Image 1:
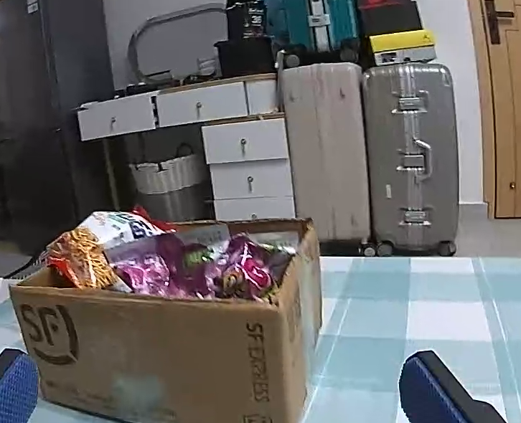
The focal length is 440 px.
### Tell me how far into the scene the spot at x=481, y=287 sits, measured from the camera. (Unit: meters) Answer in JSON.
{"result_m": 0.419}

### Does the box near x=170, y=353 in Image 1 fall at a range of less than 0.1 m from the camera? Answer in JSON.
{"result": false}

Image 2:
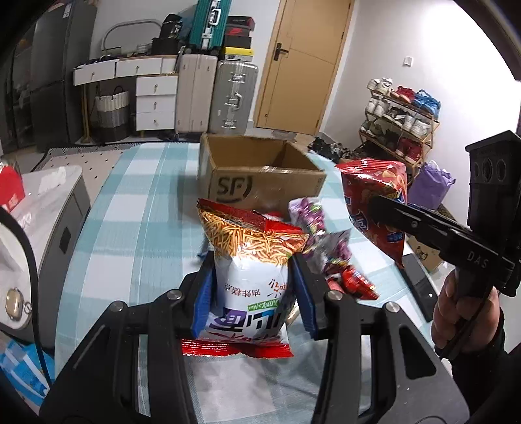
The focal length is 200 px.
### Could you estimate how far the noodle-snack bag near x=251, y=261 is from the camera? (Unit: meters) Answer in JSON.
{"result_m": 0.098}

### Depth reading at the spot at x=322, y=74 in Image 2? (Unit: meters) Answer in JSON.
{"result_m": 2.045}

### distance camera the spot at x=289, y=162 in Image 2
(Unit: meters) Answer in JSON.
{"result_m": 0.447}

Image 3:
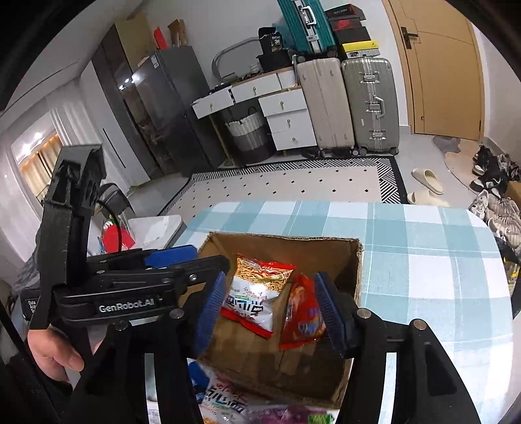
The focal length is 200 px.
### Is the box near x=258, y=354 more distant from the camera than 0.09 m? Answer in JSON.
{"result": true}

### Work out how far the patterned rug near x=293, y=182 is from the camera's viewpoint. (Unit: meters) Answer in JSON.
{"result_m": 1.393}

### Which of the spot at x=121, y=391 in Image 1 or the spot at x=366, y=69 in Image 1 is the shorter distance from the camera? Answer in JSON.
{"result": "spot at x=121, y=391 in Image 1"}

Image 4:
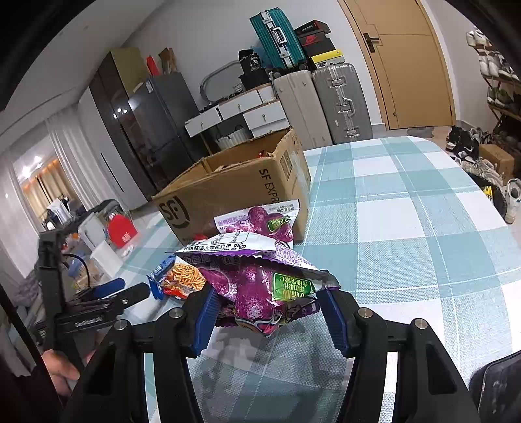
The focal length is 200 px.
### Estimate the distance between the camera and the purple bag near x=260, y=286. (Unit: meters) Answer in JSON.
{"result_m": 0.095}

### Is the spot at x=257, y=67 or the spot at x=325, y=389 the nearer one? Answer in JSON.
{"result": "spot at x=325, y=389"}

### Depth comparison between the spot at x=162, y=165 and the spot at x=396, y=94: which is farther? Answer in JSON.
{"result": "spot at x=162, y=165"}

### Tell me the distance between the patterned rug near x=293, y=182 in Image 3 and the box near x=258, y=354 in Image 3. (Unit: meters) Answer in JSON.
{"result_m": 1.284}

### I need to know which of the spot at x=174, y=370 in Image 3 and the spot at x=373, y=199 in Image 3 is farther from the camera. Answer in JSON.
{"result": "spot at x=373, y=199 in Image 3"}

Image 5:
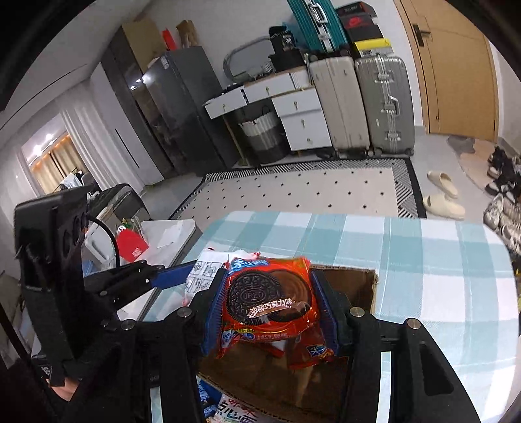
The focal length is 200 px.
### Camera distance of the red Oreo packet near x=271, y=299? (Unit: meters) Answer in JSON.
{"result_m": 0.094}

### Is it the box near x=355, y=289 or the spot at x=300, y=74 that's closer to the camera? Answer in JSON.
{"result": "box near x=355, y=289"}

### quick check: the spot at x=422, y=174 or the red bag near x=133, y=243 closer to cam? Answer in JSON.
{"result": "red bag near x=133, y=243"}

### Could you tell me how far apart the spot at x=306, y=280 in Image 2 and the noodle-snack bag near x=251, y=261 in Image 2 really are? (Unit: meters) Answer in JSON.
{"result_m": 0.029}

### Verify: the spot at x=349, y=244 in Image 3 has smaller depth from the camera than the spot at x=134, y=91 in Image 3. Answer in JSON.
{"result": true}

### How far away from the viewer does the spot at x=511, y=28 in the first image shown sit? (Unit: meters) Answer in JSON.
{"result_m": 1.792}

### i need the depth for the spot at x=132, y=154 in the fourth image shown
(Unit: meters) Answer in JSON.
{"result_m": 2.089}

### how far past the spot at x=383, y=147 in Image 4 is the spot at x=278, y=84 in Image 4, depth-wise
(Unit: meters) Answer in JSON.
{"result_m": 0.974}

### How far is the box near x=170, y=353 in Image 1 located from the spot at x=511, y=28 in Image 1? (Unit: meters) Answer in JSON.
{"result_m": 2.255}

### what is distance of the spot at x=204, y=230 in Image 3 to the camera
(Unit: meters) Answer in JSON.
{"result_m": 0.446}

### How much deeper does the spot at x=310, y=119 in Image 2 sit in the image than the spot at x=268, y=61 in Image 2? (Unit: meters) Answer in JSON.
{"result_m": 0.606}

